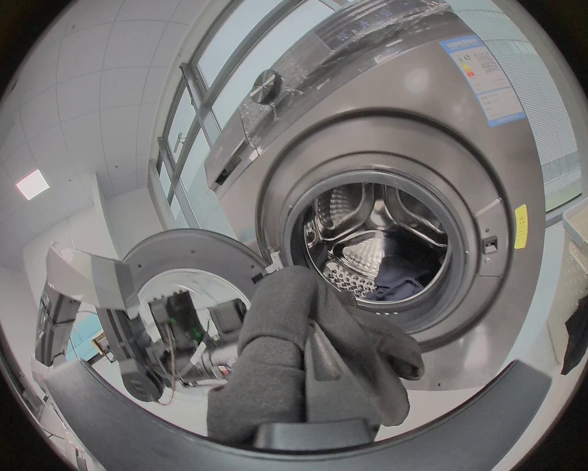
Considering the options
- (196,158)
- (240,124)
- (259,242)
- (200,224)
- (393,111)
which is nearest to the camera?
(393,111)

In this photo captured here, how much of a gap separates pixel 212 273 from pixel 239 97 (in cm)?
155.5

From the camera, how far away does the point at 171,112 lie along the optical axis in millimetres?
1709

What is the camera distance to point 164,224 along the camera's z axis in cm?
281.8

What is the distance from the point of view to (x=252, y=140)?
25.1 cm

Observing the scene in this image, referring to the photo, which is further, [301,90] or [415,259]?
[415,259]

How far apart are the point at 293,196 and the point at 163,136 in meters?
3.484

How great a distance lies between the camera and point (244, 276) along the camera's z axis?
0.323 m

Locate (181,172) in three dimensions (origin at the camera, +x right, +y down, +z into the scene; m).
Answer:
(-1.918, -1.045, 2.233)

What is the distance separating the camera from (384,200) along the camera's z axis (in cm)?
42.6

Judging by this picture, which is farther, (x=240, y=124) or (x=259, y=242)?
(x=259, y=242)

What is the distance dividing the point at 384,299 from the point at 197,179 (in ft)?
8.022

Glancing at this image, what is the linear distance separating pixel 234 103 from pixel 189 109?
3.102 feet

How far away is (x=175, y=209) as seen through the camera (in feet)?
9.070

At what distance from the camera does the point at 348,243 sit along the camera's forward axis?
58.1 cm

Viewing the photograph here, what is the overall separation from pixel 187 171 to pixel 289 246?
2.580 metres

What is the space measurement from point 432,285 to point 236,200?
1.494 ft

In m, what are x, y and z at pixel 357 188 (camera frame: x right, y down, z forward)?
(0.197, -0.145, 0.470)

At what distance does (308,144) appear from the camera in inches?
8.46

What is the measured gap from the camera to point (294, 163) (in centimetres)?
24.3

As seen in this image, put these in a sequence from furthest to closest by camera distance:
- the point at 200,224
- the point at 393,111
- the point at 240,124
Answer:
the point at 200,224 > the point at 240,124 > the point at 393,111

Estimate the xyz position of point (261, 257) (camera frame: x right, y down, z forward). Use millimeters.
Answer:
(-75, 53, 358)

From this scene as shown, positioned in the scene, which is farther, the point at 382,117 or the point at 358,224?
the point at 358,224
